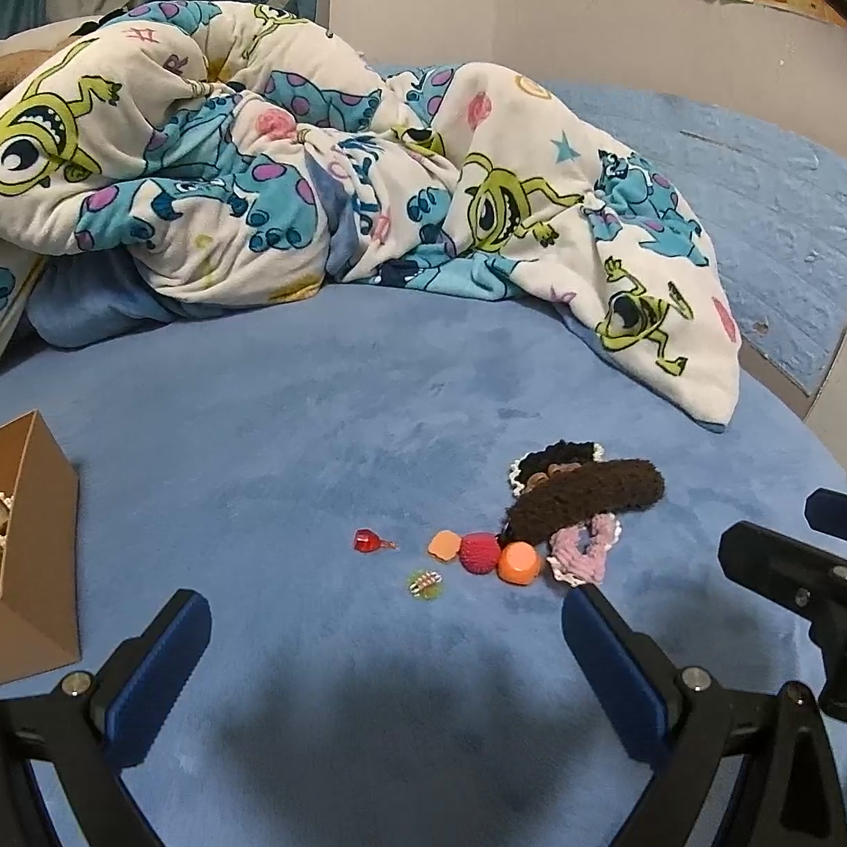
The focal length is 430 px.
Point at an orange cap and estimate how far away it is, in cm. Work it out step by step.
Location: (519, 564)
Opposite edges: (514, 585), (527, 543)
Span in pixels = sqrt((527 - 514)**2 + (585 - 543)**2) = 44 px
Real span ~ 2.6 cm
Depth = focal length * real span / span in pixels = 430 * 2.6 / 44 = 25.4 cm
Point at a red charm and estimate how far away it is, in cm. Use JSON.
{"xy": [367, 541], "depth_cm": 25.7}
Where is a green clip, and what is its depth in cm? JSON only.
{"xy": [425, 583], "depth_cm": 23.7}
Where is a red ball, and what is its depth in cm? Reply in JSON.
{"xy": [478, 551], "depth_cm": 24.0}
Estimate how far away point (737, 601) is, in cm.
21.1
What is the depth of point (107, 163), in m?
0.320
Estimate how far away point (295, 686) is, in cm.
19.9
